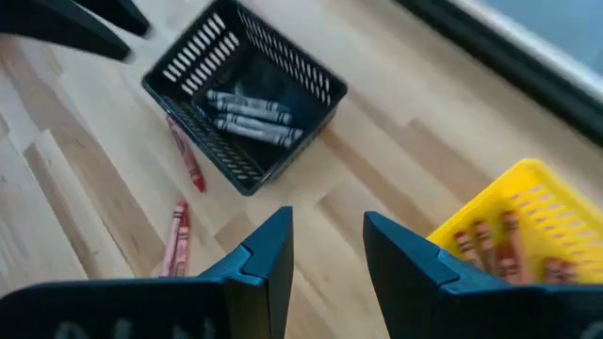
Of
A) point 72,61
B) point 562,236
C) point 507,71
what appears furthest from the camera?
point 72,61

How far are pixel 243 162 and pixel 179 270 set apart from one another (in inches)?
4.71

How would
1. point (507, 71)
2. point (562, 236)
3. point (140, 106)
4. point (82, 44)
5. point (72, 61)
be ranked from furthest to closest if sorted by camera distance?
point (72, 61), point (140, 106), point (507, 71), point (562, 236), point (82, 44)

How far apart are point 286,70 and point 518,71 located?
7.58 inches

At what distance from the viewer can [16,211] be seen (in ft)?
1.143

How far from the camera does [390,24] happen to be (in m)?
0.283

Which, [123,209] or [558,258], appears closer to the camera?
[558,258]

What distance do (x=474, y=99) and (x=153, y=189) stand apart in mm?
312

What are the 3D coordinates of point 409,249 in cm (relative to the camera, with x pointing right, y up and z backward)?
(2.5, -2.0, -7.6)

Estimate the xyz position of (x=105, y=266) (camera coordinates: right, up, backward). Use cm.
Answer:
(-20.4, -9.7, -30.6)

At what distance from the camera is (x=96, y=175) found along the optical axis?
13.04 inches

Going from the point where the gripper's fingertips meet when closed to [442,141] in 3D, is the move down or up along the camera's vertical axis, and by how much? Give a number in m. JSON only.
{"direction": "up", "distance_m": 0.042}

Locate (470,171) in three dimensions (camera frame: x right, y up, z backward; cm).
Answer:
(13.0, -0.2, -24.2)

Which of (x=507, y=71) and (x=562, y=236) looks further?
(x=507, y=71)

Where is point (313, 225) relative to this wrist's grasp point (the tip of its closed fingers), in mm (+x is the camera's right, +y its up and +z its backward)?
(-6, -29, -155)

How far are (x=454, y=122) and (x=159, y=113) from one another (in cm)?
29.2

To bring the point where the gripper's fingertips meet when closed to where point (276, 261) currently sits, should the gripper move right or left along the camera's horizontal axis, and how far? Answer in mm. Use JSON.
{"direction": "left", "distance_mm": 18}

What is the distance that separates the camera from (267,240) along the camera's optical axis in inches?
3.10

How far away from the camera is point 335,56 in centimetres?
29.0

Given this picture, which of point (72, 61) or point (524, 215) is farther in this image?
point (72, 61)

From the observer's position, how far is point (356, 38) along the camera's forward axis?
289 mm

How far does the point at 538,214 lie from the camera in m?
0.207

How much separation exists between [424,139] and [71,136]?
38.5cm

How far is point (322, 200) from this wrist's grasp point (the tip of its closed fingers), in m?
0.158

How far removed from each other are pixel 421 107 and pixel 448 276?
0.223m

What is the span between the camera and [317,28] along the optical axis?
0.301 metres

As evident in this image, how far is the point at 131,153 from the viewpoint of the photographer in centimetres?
32.6
